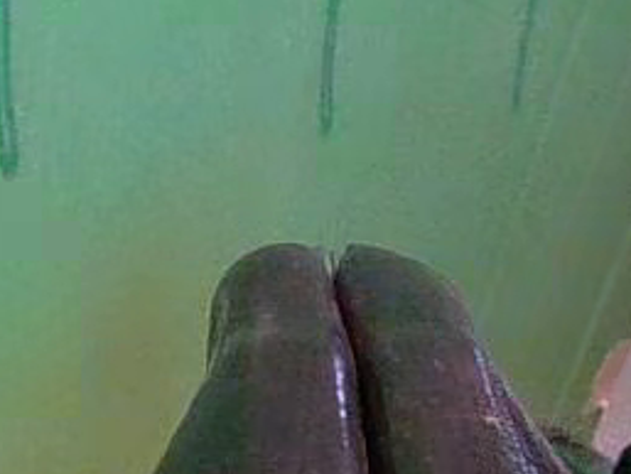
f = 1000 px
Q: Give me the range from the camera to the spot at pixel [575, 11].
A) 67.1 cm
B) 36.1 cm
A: B
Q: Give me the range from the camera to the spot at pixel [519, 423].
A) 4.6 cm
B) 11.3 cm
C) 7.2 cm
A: C
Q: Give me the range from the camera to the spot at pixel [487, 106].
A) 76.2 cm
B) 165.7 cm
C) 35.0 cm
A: C
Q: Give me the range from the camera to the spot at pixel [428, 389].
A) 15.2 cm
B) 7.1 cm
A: B
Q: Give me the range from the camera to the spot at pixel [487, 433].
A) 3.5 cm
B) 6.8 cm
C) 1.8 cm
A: B
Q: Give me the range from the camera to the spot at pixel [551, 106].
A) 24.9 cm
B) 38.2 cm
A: B
